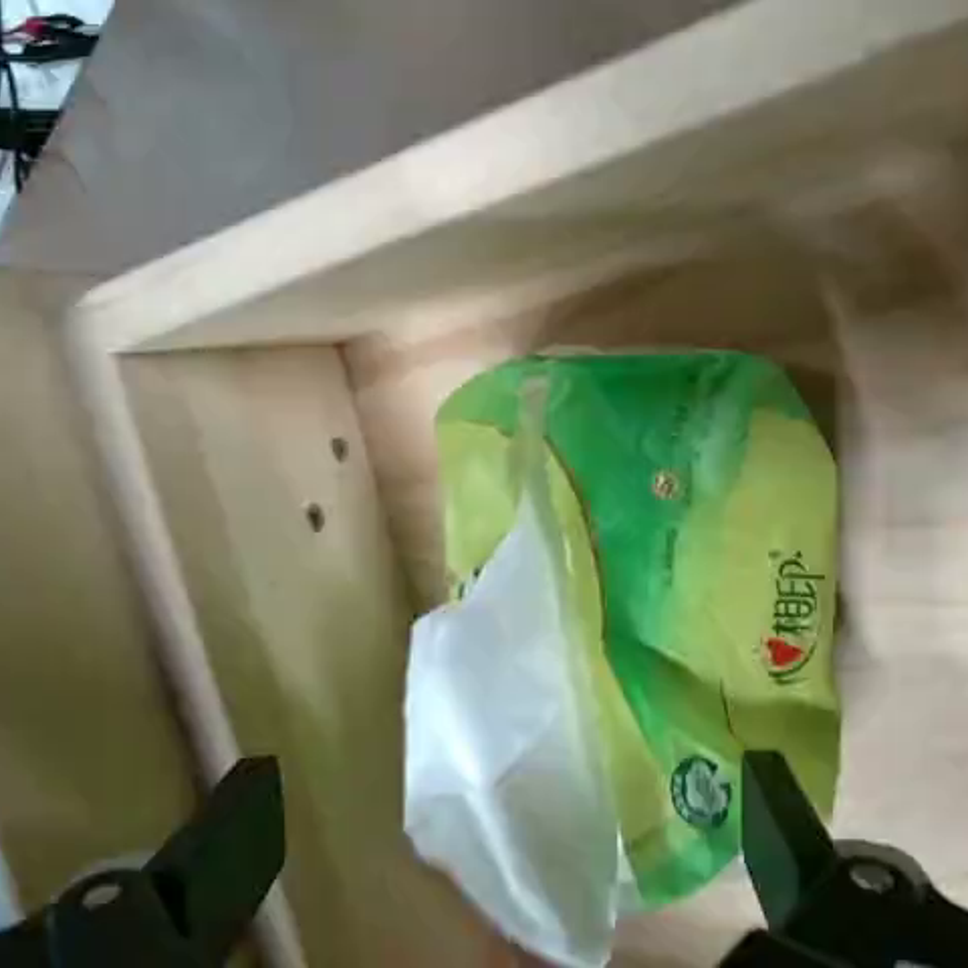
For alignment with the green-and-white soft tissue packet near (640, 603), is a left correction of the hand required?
no
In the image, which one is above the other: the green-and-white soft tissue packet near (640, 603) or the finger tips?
The green-and-white soft tissue packet near (640, 603) appears above the finger tips in the image.
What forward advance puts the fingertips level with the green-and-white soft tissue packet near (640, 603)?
Estimated 16 mm.
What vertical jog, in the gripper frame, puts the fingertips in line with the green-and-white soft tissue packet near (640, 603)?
28 mm up in the tool frame.
